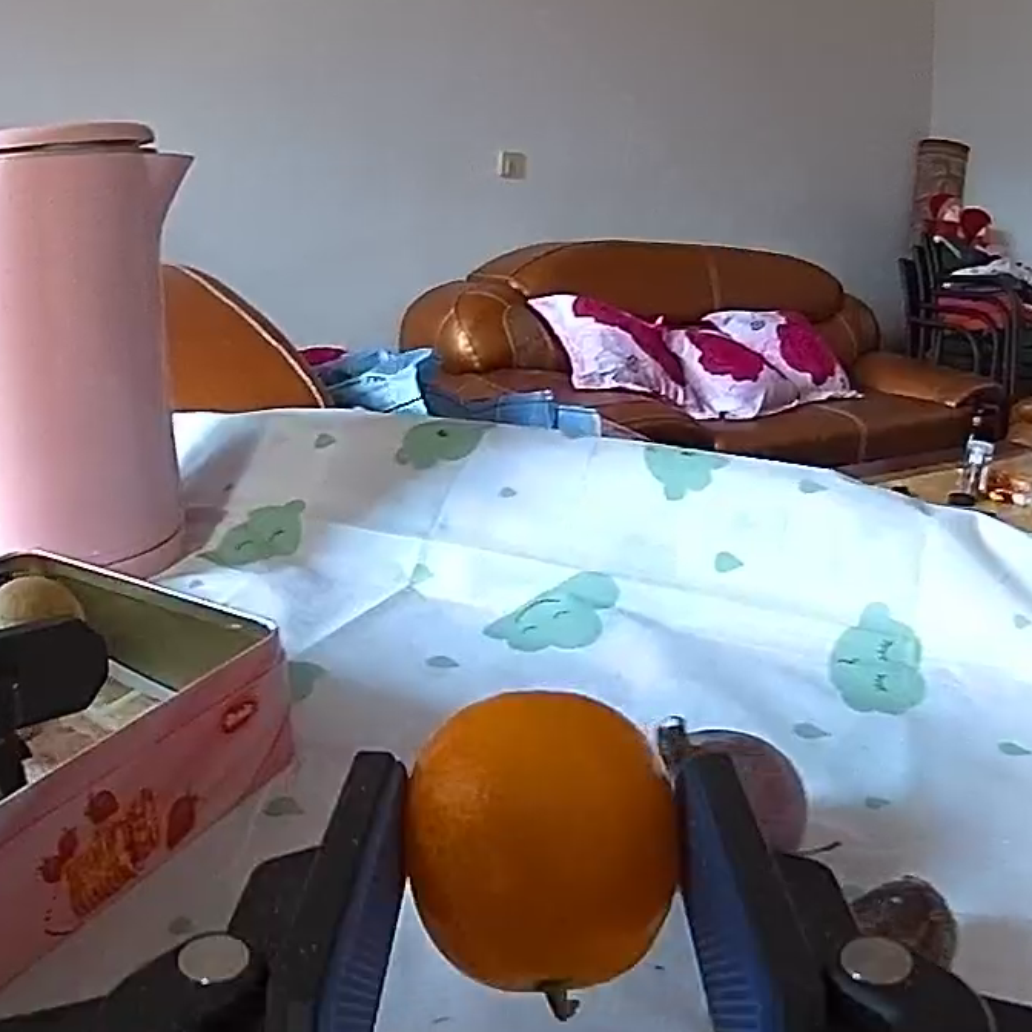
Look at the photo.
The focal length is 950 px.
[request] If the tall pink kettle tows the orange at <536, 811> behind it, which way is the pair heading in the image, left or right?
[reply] Left
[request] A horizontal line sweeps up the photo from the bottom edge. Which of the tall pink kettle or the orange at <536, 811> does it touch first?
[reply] The orange
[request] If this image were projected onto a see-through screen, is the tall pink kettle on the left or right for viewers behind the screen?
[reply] Right
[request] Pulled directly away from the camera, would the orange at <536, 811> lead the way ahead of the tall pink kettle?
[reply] No
